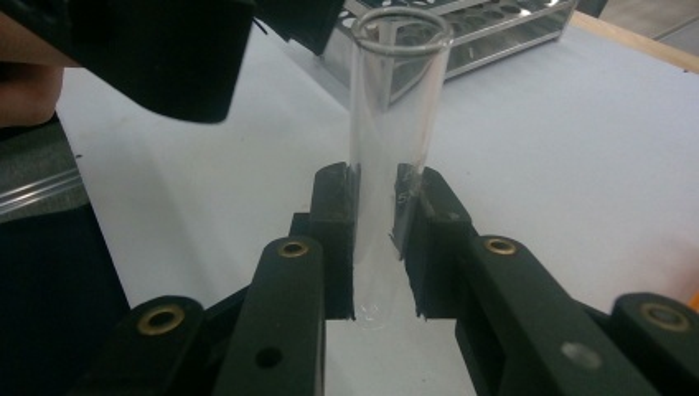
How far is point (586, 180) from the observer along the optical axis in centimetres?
24.3

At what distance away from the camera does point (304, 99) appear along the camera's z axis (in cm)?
29.2

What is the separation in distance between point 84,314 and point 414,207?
0.216 meters

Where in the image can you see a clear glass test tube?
(396,99)

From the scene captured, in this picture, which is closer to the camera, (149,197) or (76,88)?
(149,197)

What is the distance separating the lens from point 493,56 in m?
0.328

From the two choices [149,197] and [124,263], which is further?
[149,197]

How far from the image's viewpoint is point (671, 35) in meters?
2.035

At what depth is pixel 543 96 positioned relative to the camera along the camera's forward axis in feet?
1.010

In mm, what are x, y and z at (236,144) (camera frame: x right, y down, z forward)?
(-80, -38, 255)

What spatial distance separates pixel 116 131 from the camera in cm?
26.0

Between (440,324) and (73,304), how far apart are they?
21.2 centimetres

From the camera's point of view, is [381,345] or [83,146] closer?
[381,345]

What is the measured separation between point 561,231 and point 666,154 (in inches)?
5.11

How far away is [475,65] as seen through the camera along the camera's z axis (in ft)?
1.046

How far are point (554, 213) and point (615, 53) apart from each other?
0.253m

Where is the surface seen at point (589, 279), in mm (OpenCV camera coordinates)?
(131, 45, 194)

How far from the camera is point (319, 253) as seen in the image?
0.237ft
